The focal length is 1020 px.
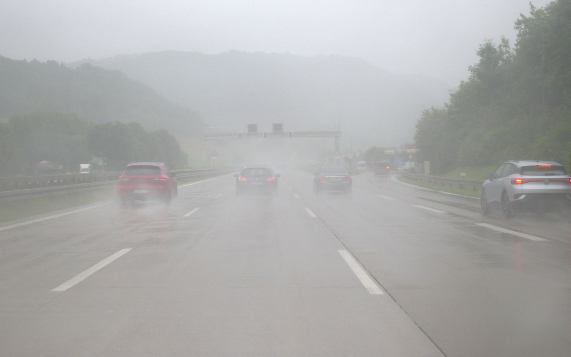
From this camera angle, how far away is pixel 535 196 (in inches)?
1021

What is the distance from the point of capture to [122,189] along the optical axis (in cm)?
3531

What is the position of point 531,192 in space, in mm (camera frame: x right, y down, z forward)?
(6335, 461, 26067)

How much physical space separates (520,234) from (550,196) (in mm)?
3782

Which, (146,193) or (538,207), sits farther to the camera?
(146,193)

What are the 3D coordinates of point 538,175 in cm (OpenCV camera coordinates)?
(650, 2, 2601)

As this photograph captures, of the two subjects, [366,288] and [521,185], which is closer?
[366,288]

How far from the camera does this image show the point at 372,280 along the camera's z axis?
13556mm

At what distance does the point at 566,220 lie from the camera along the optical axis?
25.8 meters

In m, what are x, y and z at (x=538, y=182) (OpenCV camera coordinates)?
(6.48, 0.19, 25.89)

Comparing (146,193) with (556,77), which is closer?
(146,193)

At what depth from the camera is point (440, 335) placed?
9.17 m

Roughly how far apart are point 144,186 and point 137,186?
0.23 meters

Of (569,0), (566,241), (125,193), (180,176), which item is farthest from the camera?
(569,0)

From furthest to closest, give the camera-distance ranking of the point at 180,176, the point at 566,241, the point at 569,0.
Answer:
the point at 569,0 → the point at 180,176 → the point at 566,241

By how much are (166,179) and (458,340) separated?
2726cm

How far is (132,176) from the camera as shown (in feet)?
116

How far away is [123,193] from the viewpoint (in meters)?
35.4

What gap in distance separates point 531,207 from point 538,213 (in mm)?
246

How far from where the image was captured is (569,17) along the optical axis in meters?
63.6

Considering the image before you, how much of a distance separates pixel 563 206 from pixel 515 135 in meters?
49.7

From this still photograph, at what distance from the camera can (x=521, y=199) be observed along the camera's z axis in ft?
85.6

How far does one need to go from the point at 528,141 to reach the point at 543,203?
123 ft
